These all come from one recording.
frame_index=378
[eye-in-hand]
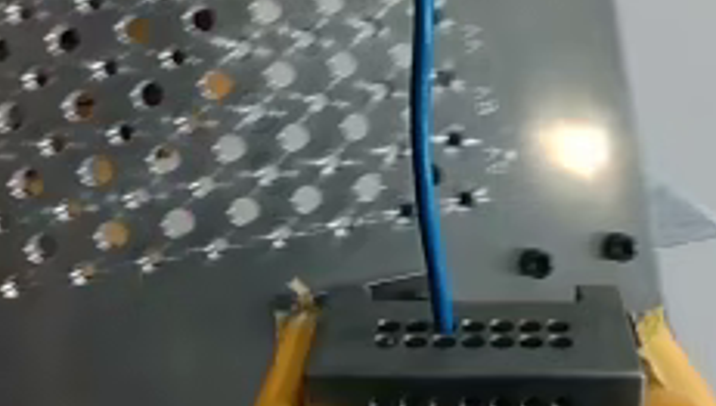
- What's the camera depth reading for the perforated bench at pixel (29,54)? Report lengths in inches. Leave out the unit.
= 11.4
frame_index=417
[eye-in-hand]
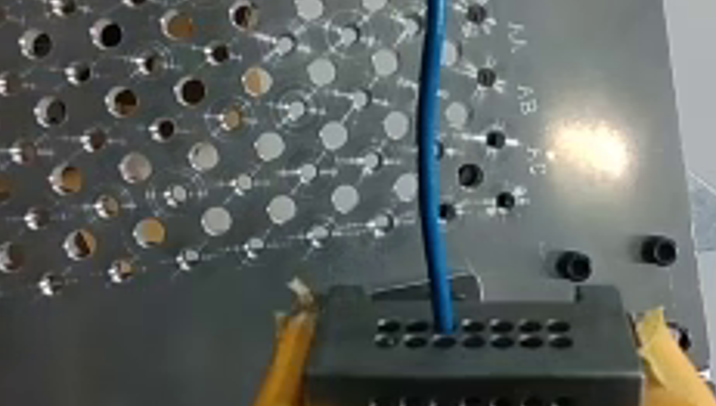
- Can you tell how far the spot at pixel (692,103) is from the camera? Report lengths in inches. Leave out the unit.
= 12.4
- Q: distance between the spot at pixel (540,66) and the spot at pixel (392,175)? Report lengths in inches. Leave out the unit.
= 2.3
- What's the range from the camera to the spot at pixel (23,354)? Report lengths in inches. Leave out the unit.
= 11.5
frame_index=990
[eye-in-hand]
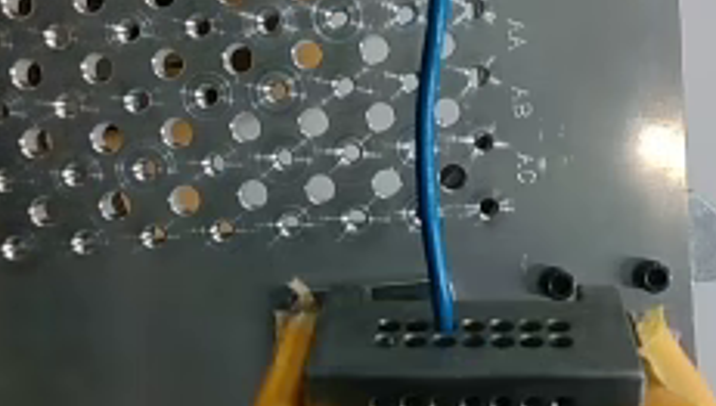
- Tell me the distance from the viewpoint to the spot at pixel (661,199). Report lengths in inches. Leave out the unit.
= 11.0
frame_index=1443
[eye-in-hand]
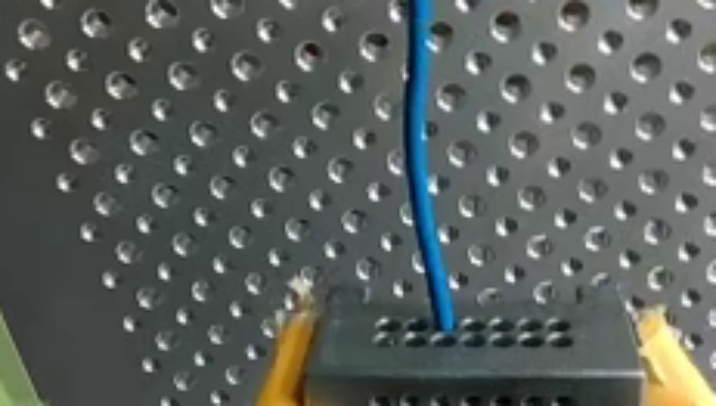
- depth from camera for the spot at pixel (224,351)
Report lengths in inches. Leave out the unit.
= 13.9
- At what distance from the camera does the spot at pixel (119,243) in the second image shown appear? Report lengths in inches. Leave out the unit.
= 11.5
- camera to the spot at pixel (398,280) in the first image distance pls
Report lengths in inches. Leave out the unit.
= 11.9
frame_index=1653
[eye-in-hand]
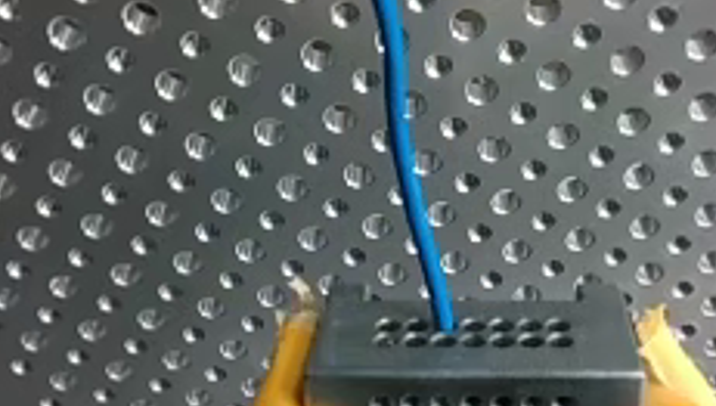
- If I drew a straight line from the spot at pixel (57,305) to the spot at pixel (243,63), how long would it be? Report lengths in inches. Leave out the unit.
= 4.3
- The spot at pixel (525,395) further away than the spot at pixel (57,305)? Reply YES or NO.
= NO
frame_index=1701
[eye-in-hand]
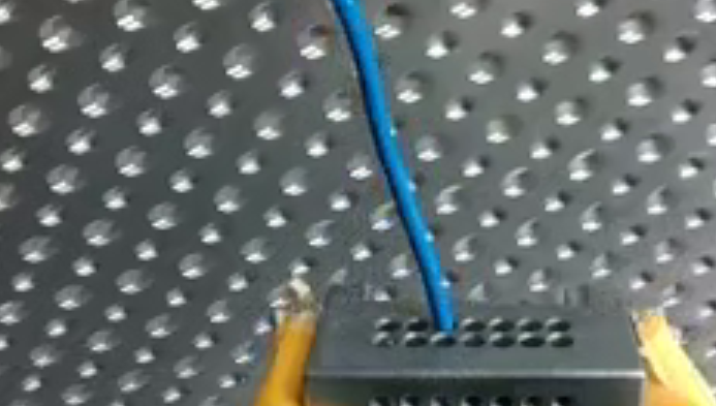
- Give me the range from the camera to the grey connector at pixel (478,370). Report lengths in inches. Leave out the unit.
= 4.4
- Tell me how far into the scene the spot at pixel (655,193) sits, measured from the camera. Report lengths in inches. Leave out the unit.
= 10.8
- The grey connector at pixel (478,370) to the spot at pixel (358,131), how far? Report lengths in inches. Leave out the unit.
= 6.1
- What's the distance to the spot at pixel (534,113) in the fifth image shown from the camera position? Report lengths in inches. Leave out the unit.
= 10.2
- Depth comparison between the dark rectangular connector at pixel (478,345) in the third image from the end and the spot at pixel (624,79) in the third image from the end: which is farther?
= spot at pixel (624,79) in the third image from the end
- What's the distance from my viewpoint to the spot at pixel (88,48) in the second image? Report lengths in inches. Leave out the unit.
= 11.3
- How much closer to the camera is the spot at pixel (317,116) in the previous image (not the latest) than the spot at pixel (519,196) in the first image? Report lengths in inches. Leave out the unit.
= 1.7
